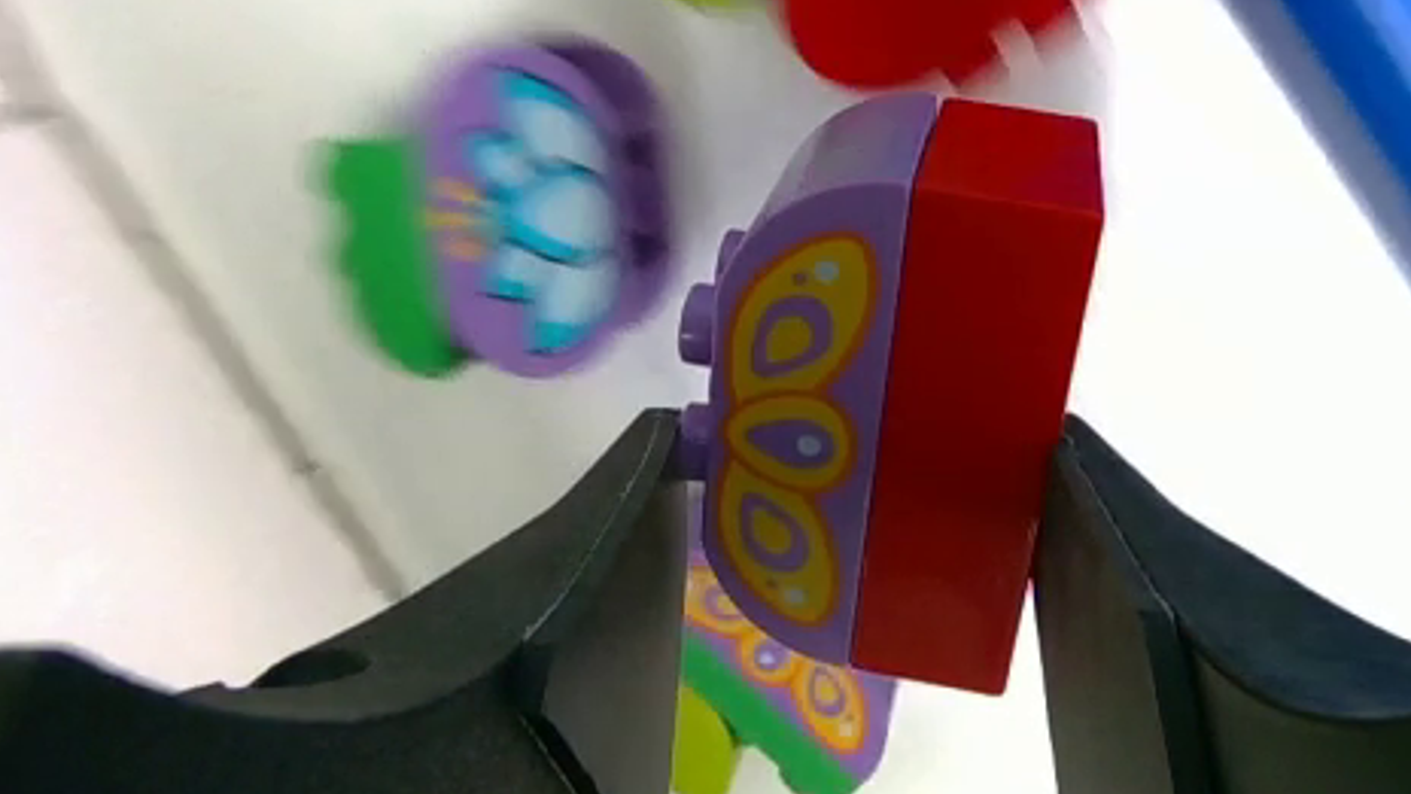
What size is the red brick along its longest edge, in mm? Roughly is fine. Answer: 68
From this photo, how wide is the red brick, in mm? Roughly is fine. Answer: 18
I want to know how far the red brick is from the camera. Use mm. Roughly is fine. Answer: 124
